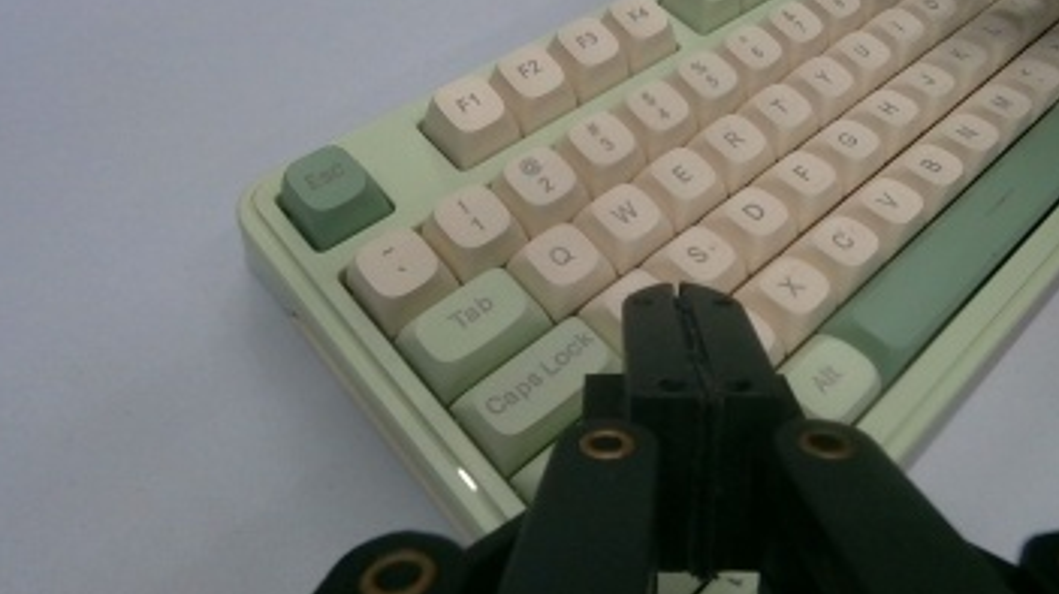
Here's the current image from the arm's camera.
The gripper's maximum opening is 0.3 in. Is the green Esc key too wide to go between the fingers? Return a boolean. Answer: true
Which direction must the keyboard @ column 843, row 128 be moved, horizontally, to be centred in the photograph? Answer: left
For the keyboard @ column 843, row 128 to reach the location of the green Esc key @ column 333, row 203, what distances along the camera's left/right, up/down and forward/back are needed? A rough figure will do. Answer: 5 in to the left, 1 in down and 1 in back
Going by the photo, to move the green Esc key to where the green space bar is, would you go right or left? Answer: right
Ignoring left and right, is the keyboard @ column 843, row 128 up or down from the green space bar in the picture? Answer: up
